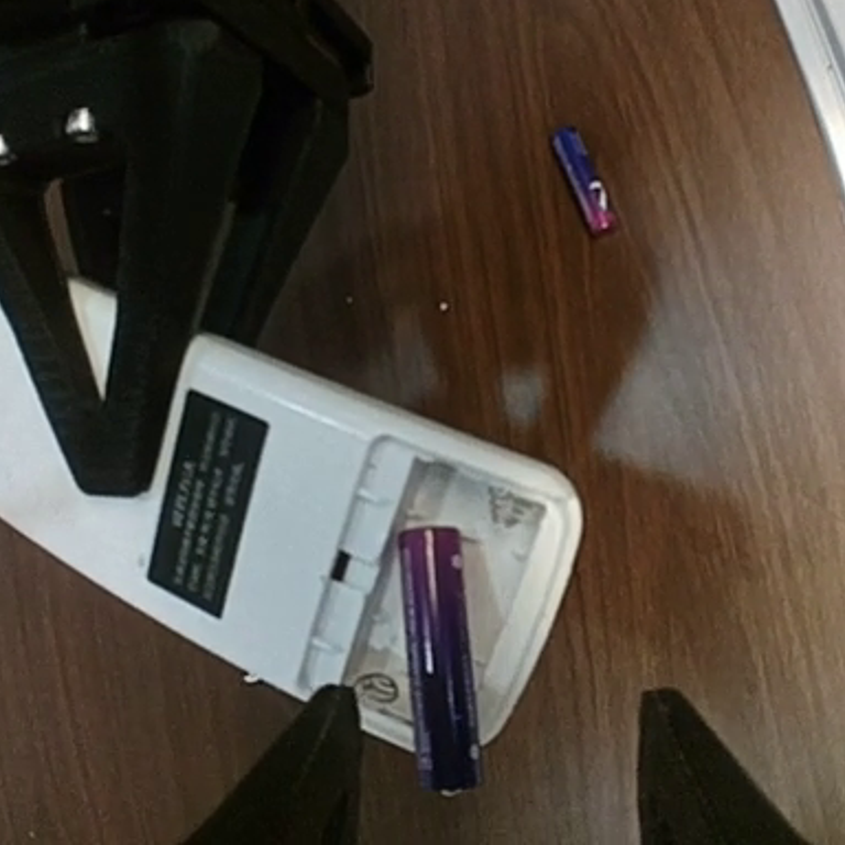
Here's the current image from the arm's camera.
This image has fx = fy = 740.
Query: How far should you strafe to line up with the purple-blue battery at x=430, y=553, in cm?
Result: It's 1.1 centimeters left.
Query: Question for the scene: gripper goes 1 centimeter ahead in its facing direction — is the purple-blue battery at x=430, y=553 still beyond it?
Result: yes
